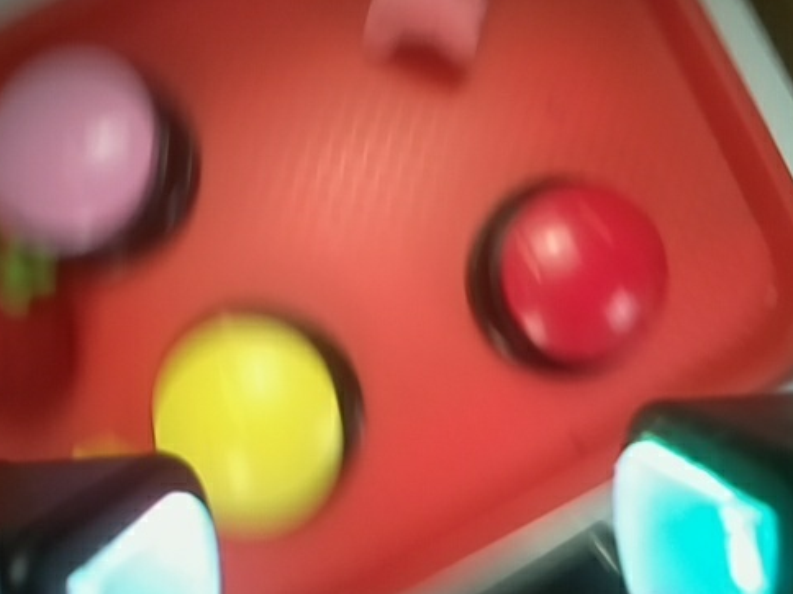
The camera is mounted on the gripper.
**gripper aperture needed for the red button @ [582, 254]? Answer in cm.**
7.0 centimetres

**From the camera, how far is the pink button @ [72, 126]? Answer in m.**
0.210 metres

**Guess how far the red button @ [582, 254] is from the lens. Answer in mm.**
214 millimetres

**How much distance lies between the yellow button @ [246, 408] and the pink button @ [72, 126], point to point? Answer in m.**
0.134 metres

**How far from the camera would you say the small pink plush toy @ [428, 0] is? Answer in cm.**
22.8 centimetres

